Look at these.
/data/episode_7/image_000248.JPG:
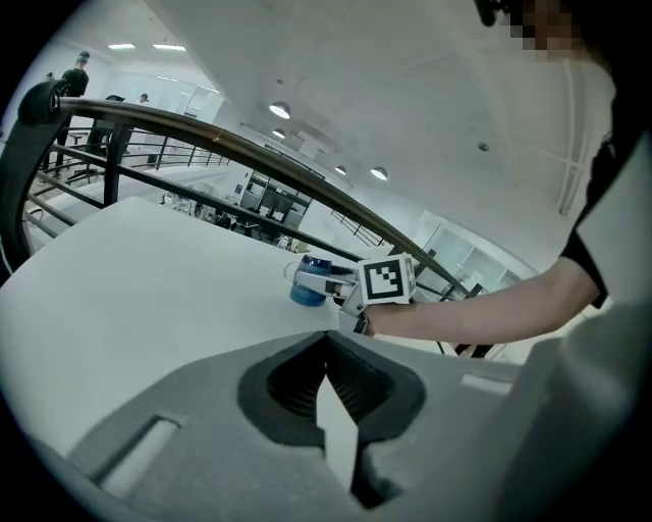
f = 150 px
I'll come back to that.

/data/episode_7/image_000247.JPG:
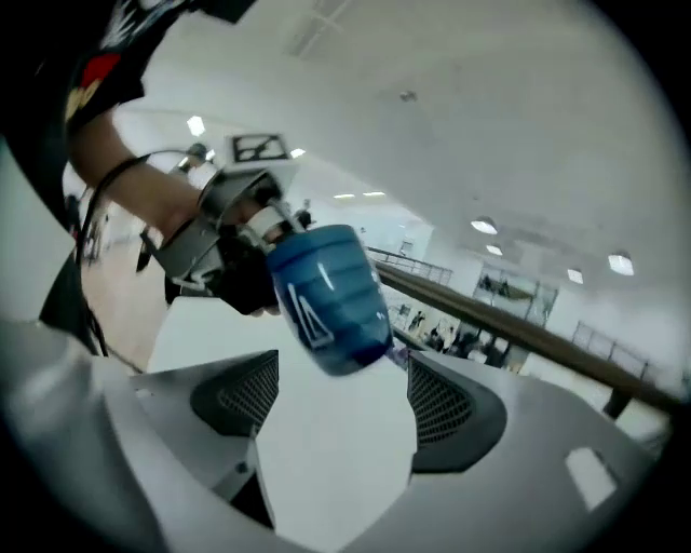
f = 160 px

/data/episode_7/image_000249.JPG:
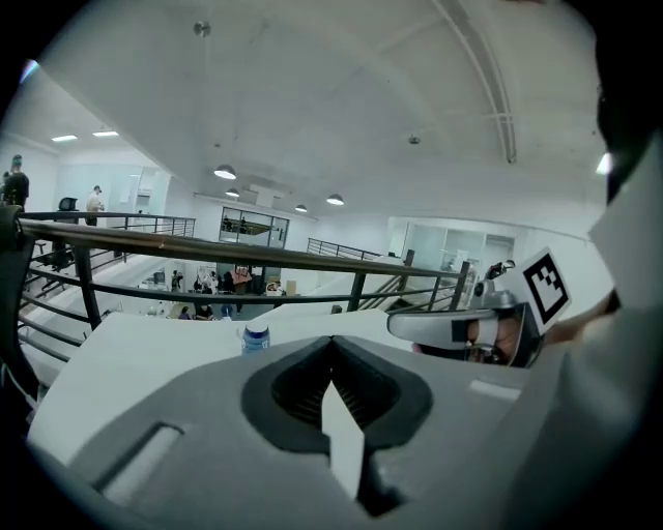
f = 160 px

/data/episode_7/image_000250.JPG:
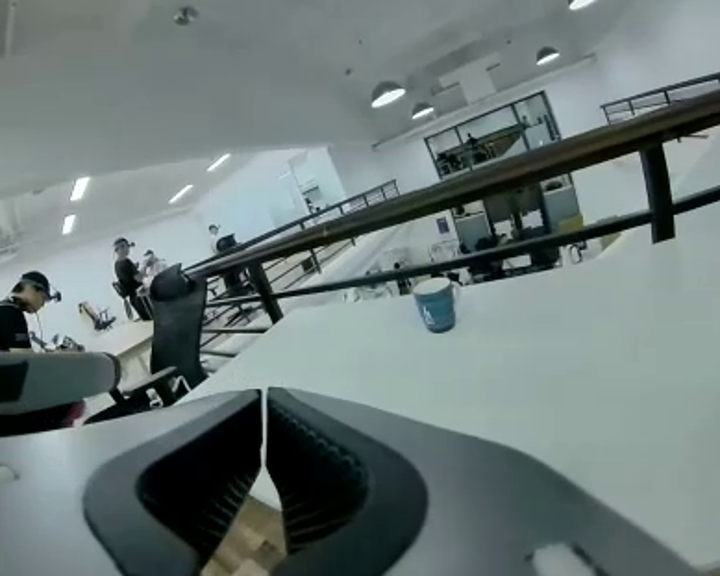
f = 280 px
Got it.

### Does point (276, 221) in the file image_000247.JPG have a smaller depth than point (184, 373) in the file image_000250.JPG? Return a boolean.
true

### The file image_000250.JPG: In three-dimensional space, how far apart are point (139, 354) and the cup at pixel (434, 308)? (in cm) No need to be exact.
162 cm

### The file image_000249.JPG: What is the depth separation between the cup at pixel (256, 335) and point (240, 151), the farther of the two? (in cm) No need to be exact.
303 cm

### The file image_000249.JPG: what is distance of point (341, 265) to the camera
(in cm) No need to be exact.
81 cm

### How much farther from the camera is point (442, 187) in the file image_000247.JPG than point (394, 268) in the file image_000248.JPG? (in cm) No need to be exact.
285 cm

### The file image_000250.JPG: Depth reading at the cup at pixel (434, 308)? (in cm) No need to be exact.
55 cm

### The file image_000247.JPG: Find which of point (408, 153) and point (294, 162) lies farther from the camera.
point (408, 153)

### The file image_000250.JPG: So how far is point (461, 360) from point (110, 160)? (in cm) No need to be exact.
285 cm

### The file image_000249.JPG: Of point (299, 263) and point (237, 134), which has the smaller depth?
point (299, 263)

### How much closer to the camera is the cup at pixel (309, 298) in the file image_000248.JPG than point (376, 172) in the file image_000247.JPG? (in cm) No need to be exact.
233 cm

